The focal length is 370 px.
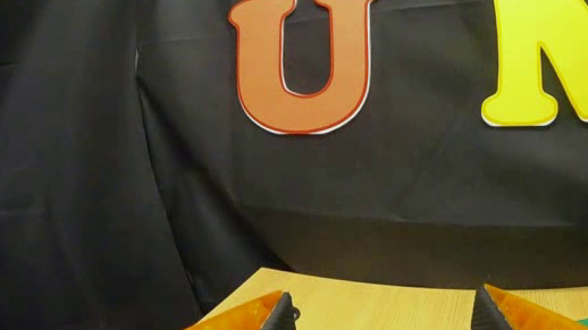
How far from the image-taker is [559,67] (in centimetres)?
37.4

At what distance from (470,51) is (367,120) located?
0.20 meters

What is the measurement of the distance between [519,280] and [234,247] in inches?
23.21

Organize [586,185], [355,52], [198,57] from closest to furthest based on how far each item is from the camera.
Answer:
[586,185] < [355,52] < [198,57]

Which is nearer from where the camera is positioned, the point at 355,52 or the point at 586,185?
the point at 586,185

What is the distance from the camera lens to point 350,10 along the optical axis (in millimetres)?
531

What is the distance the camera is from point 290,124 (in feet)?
2.08

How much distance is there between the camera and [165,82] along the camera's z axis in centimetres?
73.7

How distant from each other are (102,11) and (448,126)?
2.520 feet

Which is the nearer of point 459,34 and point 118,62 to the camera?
point 459,34

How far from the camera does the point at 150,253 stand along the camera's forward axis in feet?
2.54

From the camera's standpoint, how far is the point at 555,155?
0.41m

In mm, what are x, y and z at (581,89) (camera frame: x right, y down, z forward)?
(378, -116, 363)

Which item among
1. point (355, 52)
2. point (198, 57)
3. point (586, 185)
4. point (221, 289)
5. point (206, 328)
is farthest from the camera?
point (221, 289)

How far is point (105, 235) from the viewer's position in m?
0.70

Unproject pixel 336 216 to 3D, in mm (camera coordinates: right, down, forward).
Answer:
(71, 101, 621)

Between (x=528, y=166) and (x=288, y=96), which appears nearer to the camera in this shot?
(x=528, y=166)

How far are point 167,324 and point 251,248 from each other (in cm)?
32.7

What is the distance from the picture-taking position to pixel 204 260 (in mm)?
842

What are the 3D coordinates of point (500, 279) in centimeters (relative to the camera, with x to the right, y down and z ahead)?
(33.8, 23.2, 51.9)

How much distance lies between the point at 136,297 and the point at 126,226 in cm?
18.6

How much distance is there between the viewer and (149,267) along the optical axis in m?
0.77

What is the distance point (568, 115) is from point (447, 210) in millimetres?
246
